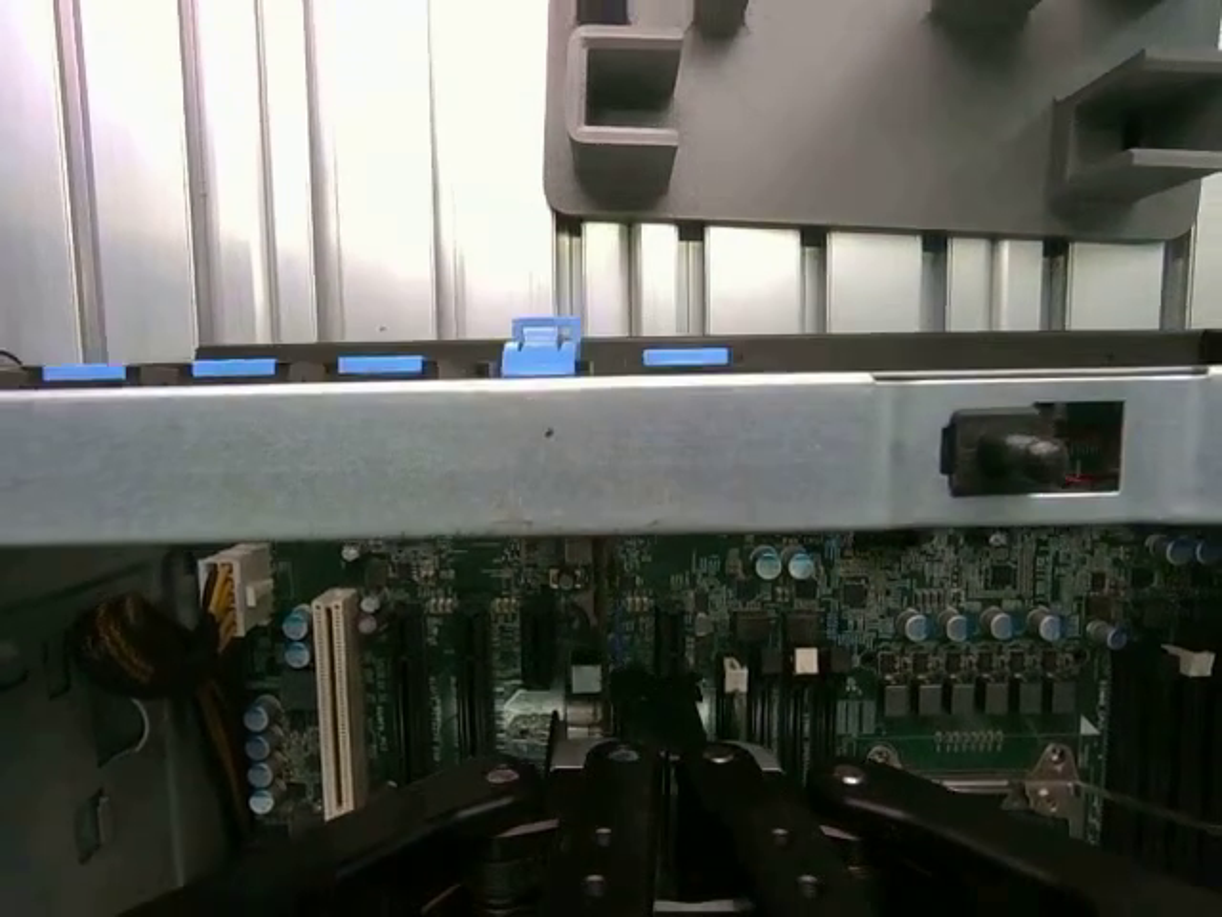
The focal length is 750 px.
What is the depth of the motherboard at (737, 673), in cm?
23.8
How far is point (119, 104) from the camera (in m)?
0.236
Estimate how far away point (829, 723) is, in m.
0.234
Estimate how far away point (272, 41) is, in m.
0.236
